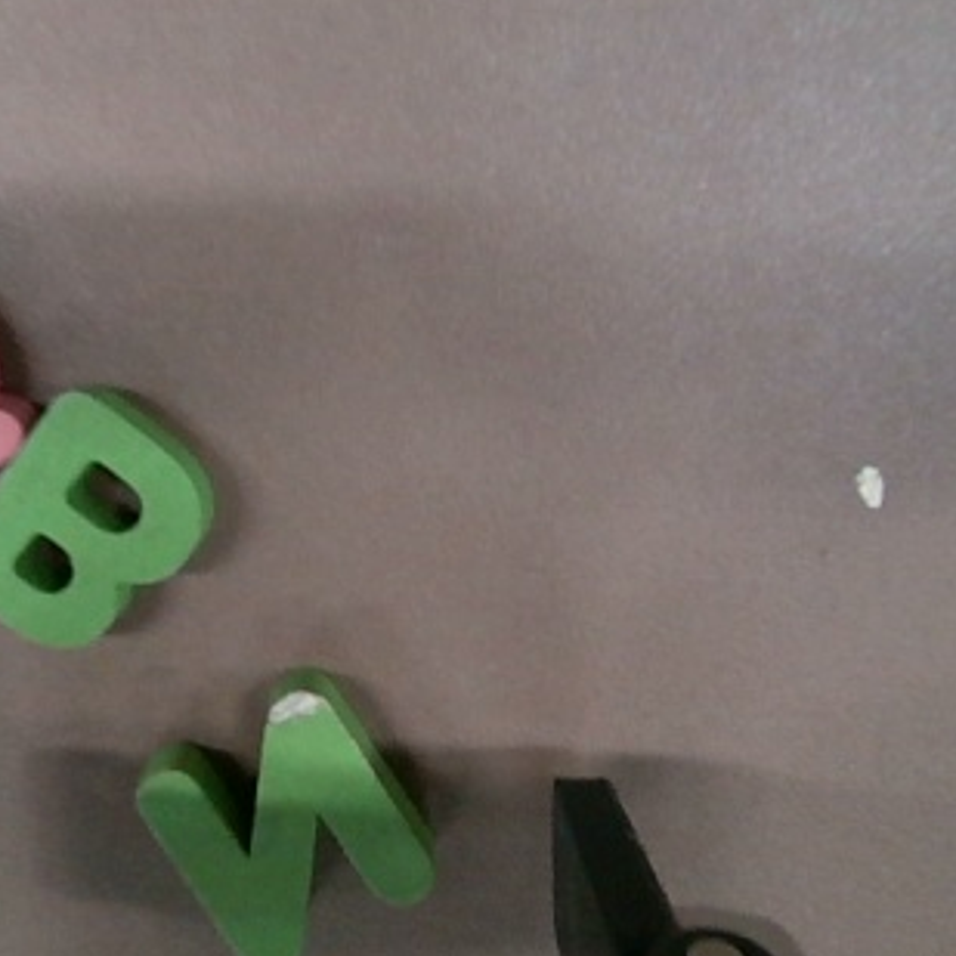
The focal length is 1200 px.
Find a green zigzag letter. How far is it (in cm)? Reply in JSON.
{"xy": [252, 867], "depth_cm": 15.5}
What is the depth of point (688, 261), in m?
0.15
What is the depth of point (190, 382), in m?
0.15
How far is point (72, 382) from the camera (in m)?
0.16
